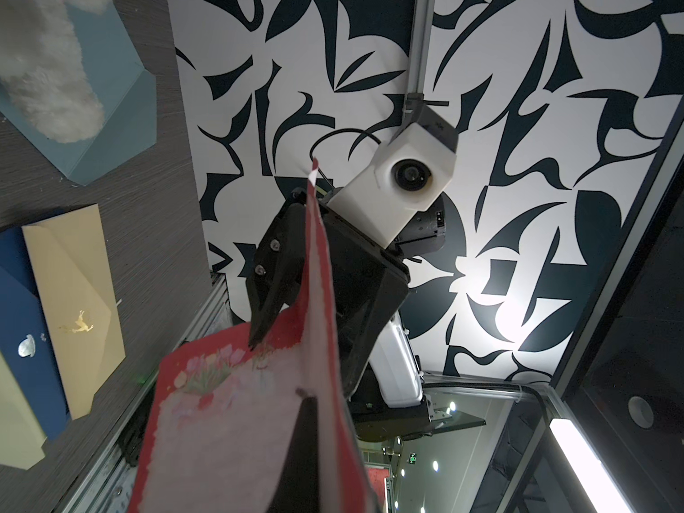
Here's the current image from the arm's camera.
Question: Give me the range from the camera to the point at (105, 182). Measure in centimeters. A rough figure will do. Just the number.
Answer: 37

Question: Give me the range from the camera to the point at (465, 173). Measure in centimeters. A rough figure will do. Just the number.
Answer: 66

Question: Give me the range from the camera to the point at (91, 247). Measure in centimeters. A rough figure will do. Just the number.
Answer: 36

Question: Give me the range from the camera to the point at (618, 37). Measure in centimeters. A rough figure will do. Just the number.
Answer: 56

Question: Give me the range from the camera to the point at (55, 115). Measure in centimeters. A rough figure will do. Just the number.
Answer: 23

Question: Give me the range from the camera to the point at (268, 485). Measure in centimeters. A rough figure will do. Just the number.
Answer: 12

